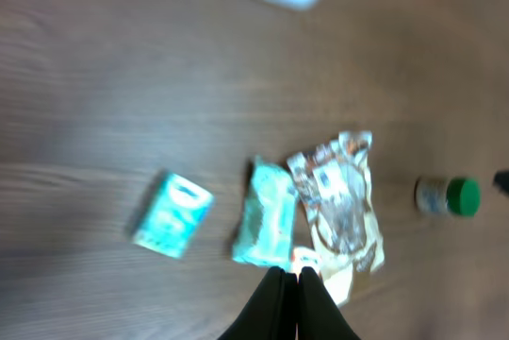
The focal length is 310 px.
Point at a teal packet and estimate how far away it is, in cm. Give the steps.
Position in the image: (178, 209)
Opposite edges: (156, 250), (191, 184)
Span in the image = sqrt((191 - 156)^2 + (250 - 184)^2) = 75 px
Physical span ≈ 7.0 cm
Distance = focal length * physical span / span in the image = 310 * 7.0 / 75 = 28.9 cm
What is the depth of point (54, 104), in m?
0.26
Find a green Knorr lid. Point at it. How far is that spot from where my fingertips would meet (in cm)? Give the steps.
Where the fingertips would meet: at (291, 279), depth ≈ 9.5 cm
Green Knorr lid: at (464, 187), depth ≈ 48.8 cm
Ahead = object depth - fingertip depth = 48.8 - 9.5 = 39.3 cm
Right of the fingertips ≈ 27.3 cm
Down from the fingertips ≈ -0.7 cm
Total distance = sqrt(ahead^2 + right^2 + down^2) = sqrt(39.3^2 + 27.3^2 + (-0.7)^2) = 47.9 cm
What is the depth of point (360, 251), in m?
0.48
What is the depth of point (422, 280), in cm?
57.6
